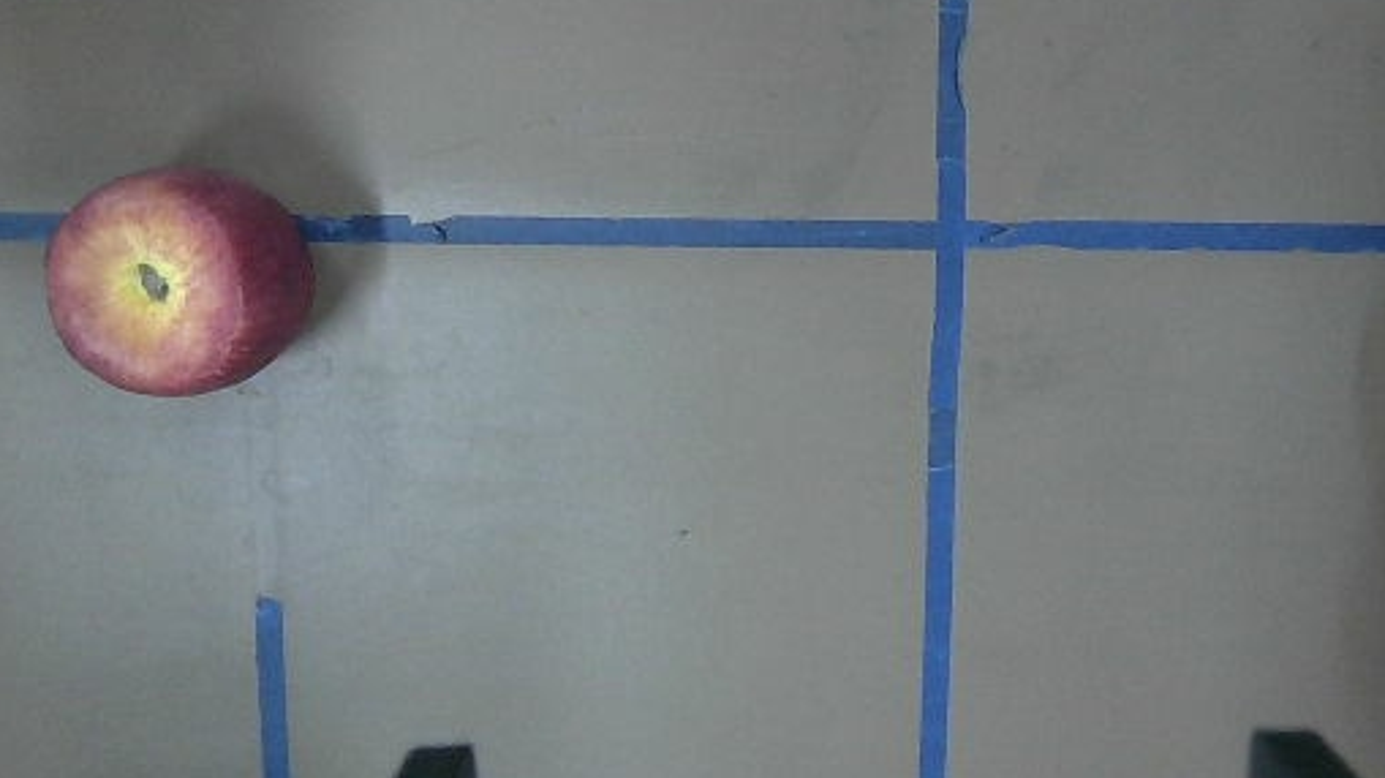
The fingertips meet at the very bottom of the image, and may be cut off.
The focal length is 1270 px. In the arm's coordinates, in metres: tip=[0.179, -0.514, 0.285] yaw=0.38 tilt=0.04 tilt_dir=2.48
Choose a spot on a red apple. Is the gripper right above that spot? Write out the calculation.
Red apple: pixel (178, 267)
Where the gripper would land: (813, 403)
Offset right in the picture ≈ -0.193 m
Offset up in the picture ≈ 0.057 m
Picture right, in the arm's axes = (cos(yaw), sin(yaw)) = (cos(0.38), sin(0.38)) = (0.929, 0.371)
Picture up, in the arm's axes = (-sin(yaw), cos(yaw)) = (-0.371, 0.929)
Move = offset right × picture right + offset up × picture up = -0.193 × (0.929, 0.371) + 0.057 × (-0.371, 0.929) = (-0.200, -0.019) m
Goal = tip + move = (0.179, -0.514) + (-0.200, -0.019) = (-0.021, -0.533) m
Distance to move = √((-0.200)² + (-0.019)²) = 0.201 m
Lined up (within 0.02 m)? 0.201 ≥ 0.02, so no
